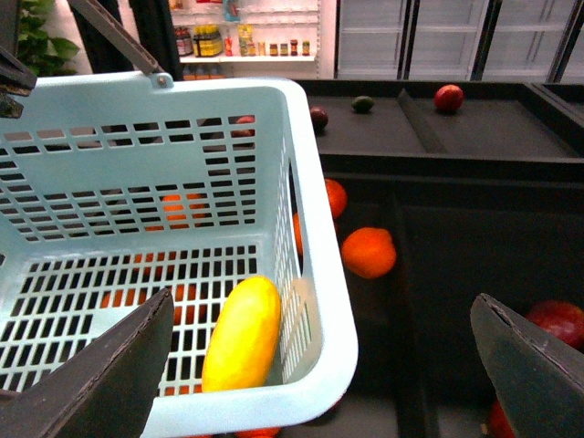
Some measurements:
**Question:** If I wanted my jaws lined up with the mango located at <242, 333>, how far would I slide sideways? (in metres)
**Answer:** Left 0.047 metres

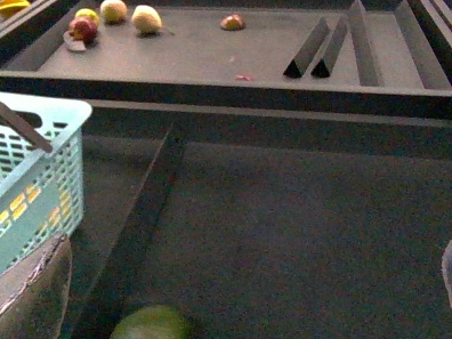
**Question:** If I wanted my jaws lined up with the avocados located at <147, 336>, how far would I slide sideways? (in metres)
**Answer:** Left 0.086 metres

